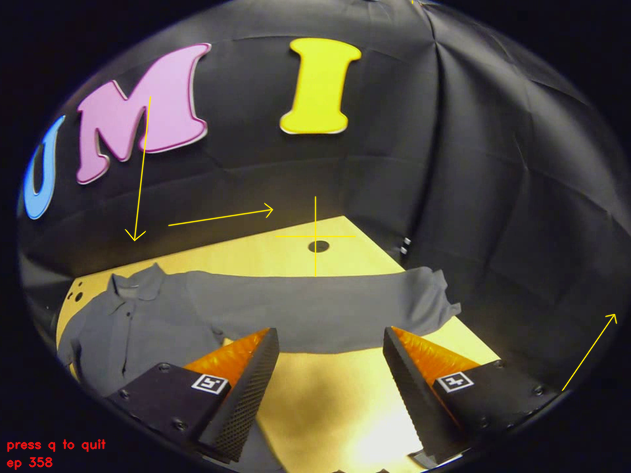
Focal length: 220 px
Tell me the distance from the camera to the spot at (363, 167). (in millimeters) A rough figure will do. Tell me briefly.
Somewhere near 542 mm.
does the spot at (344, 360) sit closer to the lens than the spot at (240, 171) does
yes
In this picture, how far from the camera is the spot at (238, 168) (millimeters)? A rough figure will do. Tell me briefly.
Roughly 443 mm from the viewpoint.
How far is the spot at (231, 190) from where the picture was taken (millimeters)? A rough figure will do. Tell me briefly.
I'd estimate 474 mm.
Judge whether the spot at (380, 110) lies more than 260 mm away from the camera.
yes
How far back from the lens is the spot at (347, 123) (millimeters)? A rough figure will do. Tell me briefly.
About 445 mm from the camera.
